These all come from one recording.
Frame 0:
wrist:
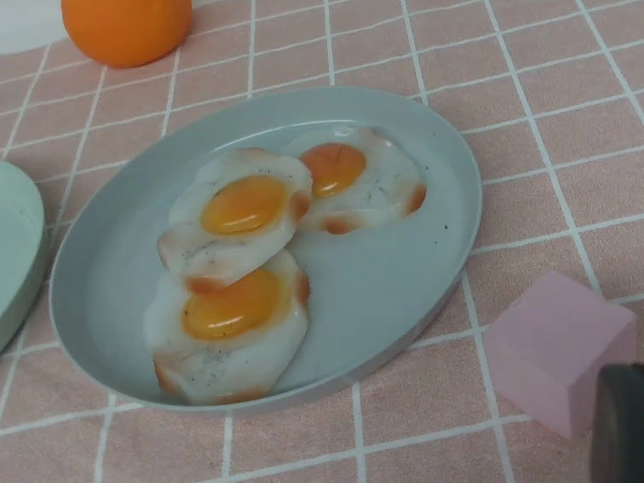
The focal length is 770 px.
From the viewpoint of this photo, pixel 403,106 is 36.3 centimeters away.
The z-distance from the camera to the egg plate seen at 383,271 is 30.9 centimeters.
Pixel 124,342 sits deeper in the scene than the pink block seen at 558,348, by 10.2 centimeters.
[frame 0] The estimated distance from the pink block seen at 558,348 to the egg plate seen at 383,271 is 10.3 centimeters.
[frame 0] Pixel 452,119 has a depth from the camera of 37.0 centimeters.
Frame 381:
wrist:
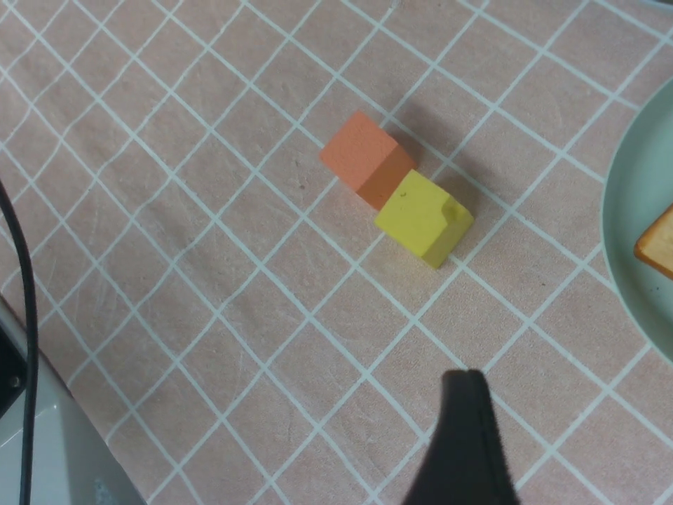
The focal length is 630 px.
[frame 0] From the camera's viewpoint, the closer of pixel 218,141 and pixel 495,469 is pixel 495,469.
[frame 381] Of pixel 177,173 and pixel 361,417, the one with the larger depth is pixel 177,173.
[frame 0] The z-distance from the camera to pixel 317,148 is 36.9 centimeters.
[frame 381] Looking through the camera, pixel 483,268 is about 34.0 centimeters away.
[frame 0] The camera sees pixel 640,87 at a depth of 34.7 centimeters.
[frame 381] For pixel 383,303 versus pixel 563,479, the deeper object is pixel 383,303.
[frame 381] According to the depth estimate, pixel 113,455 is 40.6 centimeters from the camera.
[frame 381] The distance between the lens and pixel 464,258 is 34.5 centimeters.
